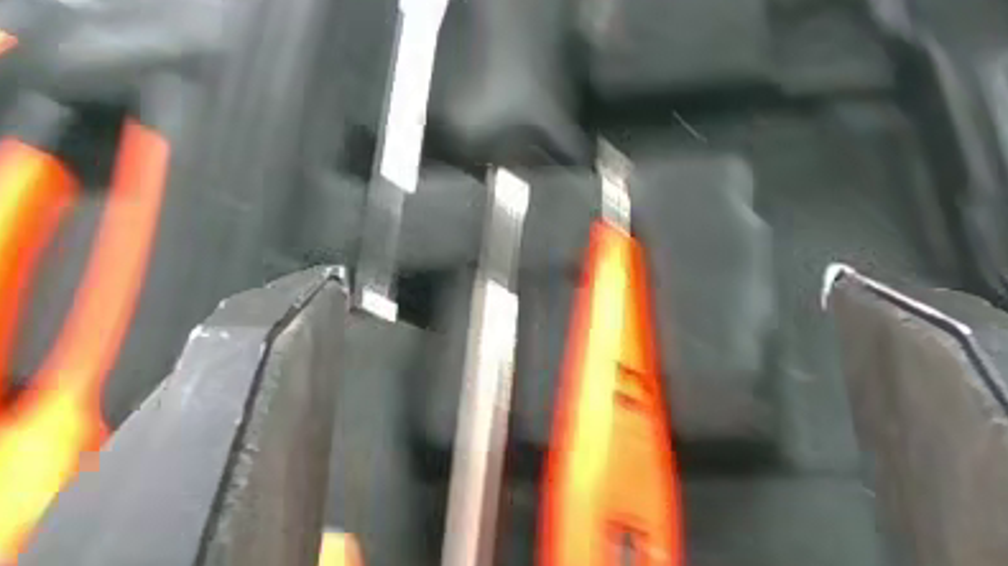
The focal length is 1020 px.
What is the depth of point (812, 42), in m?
0.19
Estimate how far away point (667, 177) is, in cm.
17.6
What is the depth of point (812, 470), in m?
0.16
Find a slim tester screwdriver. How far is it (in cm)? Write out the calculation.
Position in the image: (608, 503)
Edges: (541, 491), (677, 493)
Apparent size = √((677 - 541)² + (493 - 491)²) = 136 px
Real size ≈ 2.0 cm
Depth = focal length · real size / apparent size = 1020 · 2.0 / 136 = 15.0 cm
